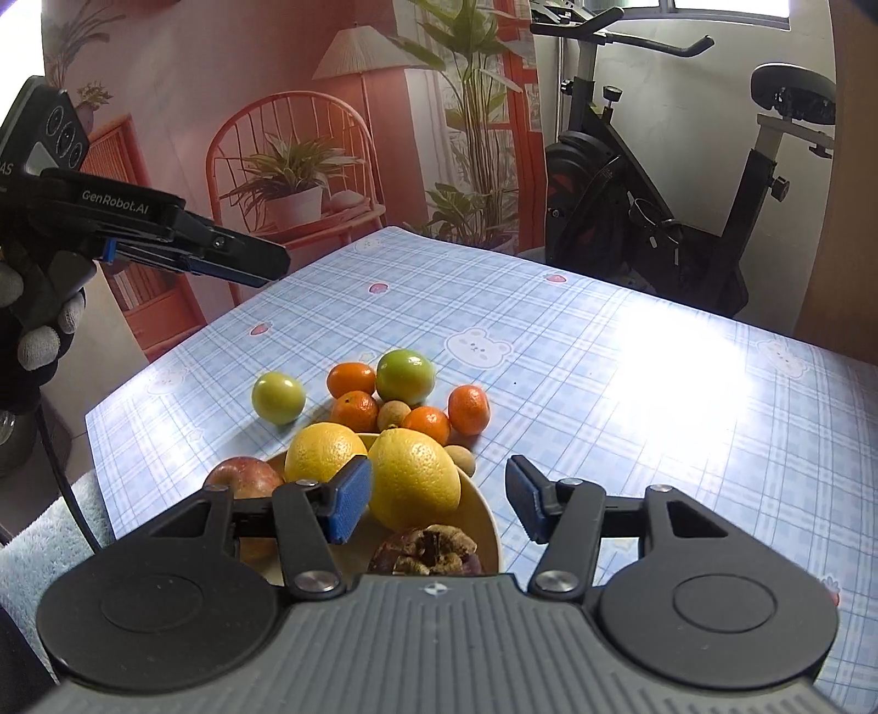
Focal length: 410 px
Q1. Which way, rightward or leftward in the camera's view, must the apple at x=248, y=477 be slid to knock into the orange at x=467, y=402?
A1. rightward

Q2. If the apple were pushed directly toward the centre of the photo, which way would it move in the image, right or left?
A2. right

